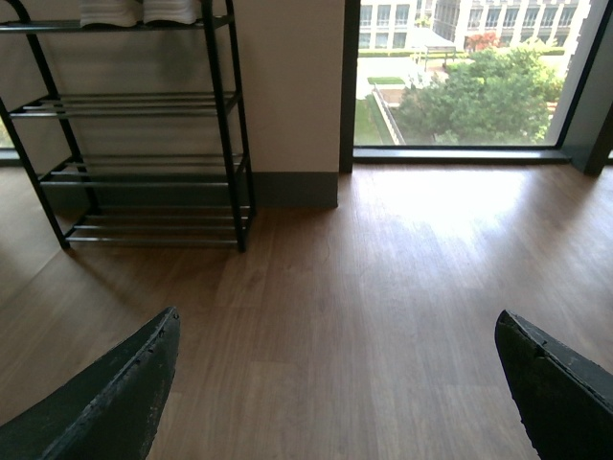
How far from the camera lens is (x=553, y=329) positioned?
0.74 metres

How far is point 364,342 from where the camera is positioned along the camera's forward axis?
2.394ft

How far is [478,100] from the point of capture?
4.602 ft

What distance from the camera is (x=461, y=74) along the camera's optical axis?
135.3 centimetres

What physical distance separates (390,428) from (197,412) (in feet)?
1.01

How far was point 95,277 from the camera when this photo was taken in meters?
0.89

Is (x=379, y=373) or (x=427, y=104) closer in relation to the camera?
(x=379, y=373)

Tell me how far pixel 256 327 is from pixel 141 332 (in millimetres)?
701

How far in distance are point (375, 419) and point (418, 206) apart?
0.72 metres

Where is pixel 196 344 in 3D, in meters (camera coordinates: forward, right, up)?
(0.730, -0.211, -0.211)

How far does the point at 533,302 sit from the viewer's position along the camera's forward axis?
0.81 meters

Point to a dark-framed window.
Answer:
(469,77)

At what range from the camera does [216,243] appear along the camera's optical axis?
99.7 centimetres

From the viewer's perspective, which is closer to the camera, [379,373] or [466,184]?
[379,373]

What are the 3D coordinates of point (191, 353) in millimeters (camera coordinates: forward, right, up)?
(713, -217, -223)

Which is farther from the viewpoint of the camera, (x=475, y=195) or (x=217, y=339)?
(x=475, y=195)

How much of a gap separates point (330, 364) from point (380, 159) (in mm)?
962

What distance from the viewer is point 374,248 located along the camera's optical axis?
3.223ft
